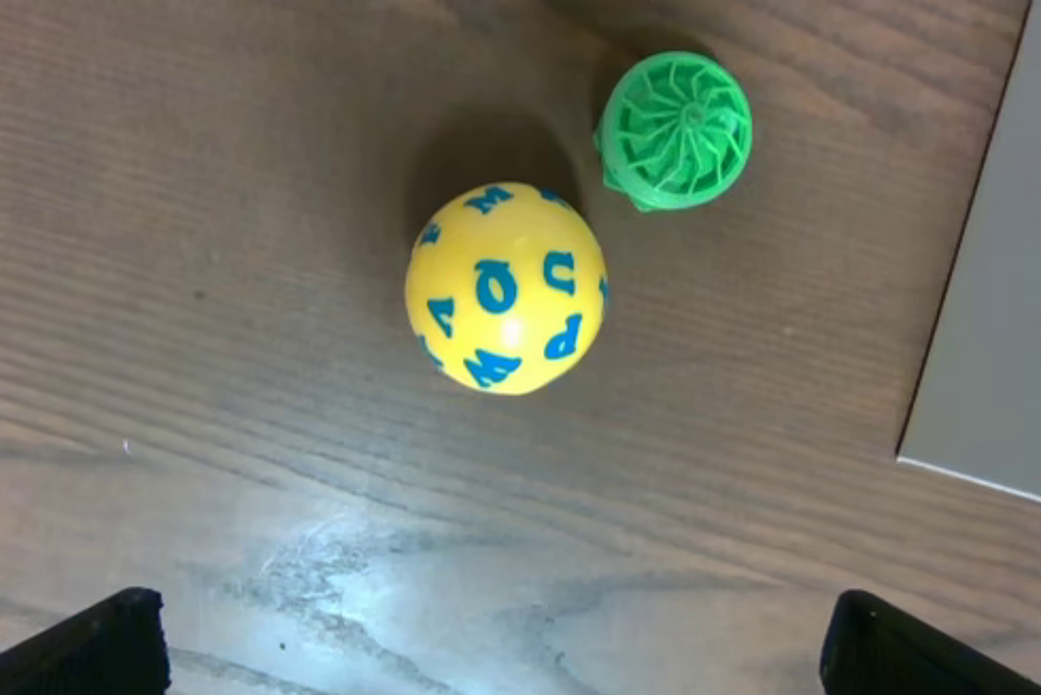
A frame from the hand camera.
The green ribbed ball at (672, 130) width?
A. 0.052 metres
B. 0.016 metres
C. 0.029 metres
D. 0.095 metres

A

